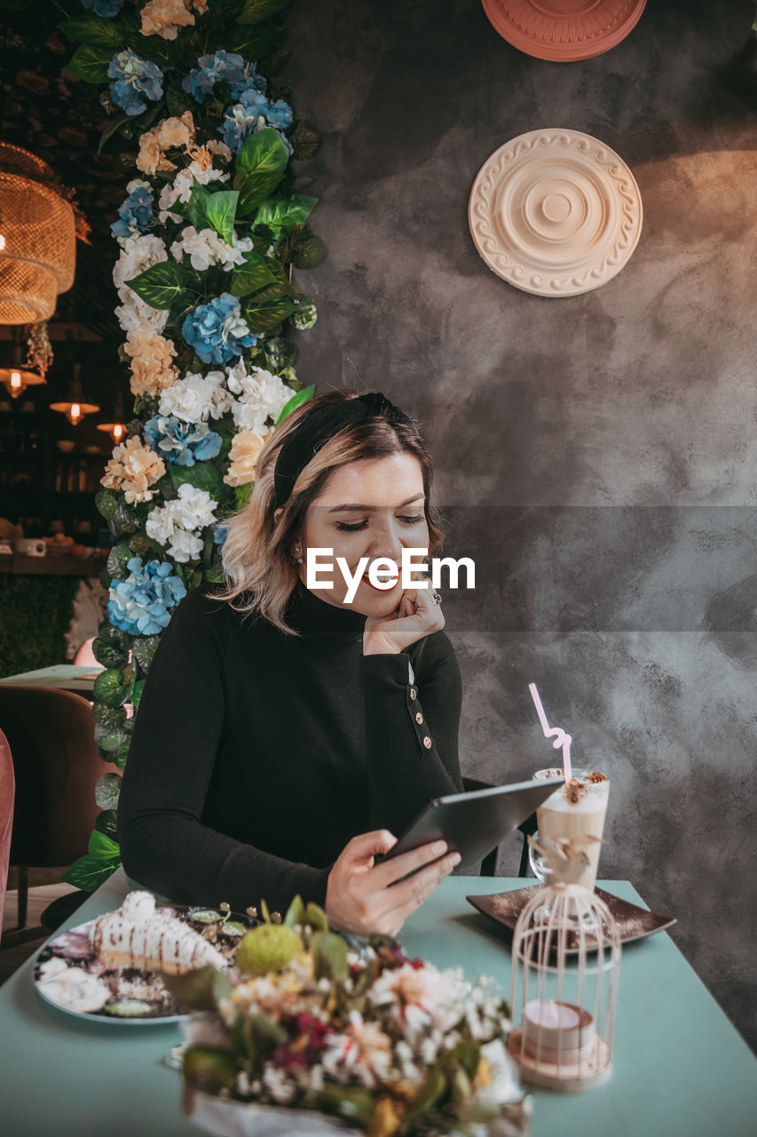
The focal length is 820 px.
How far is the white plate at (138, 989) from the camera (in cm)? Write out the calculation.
Edge pixels: (34, 963), (229, 962)
Actual span ≈ 22.8 cm
Span in the image = √((229 − 34)² + (963 − 962)²) = 195 px
Distance from the camera = focal length × actual span ÷ span in the image = 820 × 22.8 ÷ 195 = 95.9 cm
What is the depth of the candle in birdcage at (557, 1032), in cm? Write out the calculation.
Edge pixels: (522, 1032), (594, 1032)
Actual span ≈ 6.9 cm
Span in the image = 594 − 522 = 72 px
Distance from the camera = focal length × actual span ÷ span in the image = 820 × 6.9 ÷ 72 = 78.6 cm
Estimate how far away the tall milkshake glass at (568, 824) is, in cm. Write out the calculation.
Edge pixels: (558, 769), (545, 880)
Actual span ≈ 15.3 cm
Span in the image = √((558 − 545)² + (880 − 769)²) = 112 px
Distance from the camera = focal length × actual span ÷ span in the image = 820 × 15.3 ÷ 112 = 112.0 cm
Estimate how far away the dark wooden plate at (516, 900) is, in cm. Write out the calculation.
Edge pixels: (466, 899), (677, 922)
Actual span ≈ 30.2 cm
Span in the image = √((677 − 466)² + (922 − 899)²) = 212 px
Distance from the camera = focal length × actual span ÷ span in the image = 820 × 30.2 ÷ 212 = 116.8 cm
